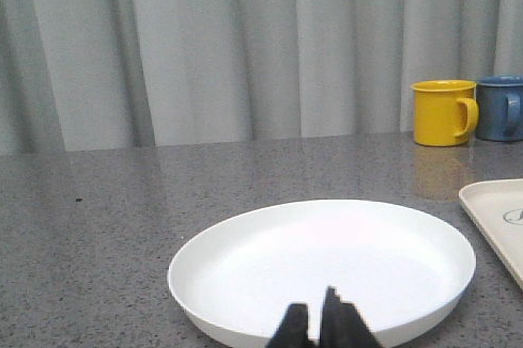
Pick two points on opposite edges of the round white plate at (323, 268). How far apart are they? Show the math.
Physical span ≈ 17.6 cm
Edge pixels: (167, 281), (475, 269)
Span in pixels = √((475 - 167)² + (281 - 269)²) = 308 px
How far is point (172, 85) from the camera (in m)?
0.679
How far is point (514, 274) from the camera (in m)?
0.305
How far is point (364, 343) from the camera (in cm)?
9.6
